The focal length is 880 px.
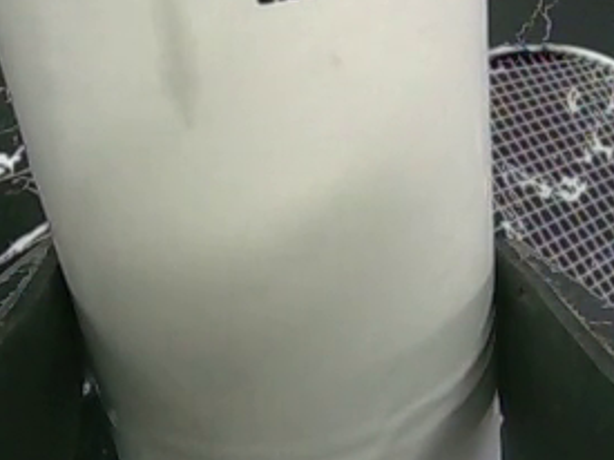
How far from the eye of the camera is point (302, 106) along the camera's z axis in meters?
0.09

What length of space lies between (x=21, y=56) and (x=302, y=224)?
0.04 m

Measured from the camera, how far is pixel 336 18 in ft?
0.28

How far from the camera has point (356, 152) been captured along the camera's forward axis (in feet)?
0.31

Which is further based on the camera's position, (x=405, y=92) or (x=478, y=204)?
(x=478, y=204)

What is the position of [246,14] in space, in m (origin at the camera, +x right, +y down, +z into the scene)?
(-0.006, -0.021, 0.084)

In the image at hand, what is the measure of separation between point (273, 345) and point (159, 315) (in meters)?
0.01

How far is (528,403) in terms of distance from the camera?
0.395 ft

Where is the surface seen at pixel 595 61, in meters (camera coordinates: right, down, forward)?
(0.202, -0.118, 0.604)

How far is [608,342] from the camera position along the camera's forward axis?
0.324 feet

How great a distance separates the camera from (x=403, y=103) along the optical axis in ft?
0.31

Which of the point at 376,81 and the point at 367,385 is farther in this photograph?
the point at 367,385

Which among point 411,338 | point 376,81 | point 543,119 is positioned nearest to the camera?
point 376,81

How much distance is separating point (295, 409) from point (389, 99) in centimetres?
4.2

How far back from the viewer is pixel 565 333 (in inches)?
4.04

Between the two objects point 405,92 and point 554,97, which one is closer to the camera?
point 405,92

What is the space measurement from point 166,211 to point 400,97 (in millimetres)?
29

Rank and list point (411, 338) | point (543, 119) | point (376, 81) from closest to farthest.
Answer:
point (376, 81) < point (411, 338) < point (543, 119)

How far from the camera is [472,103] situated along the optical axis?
4.16 inches

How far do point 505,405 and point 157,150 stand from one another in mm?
71

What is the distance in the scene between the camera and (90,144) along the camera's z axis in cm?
9.5

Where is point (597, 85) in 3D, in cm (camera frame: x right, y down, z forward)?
(19.9, -9.9, 59.3)
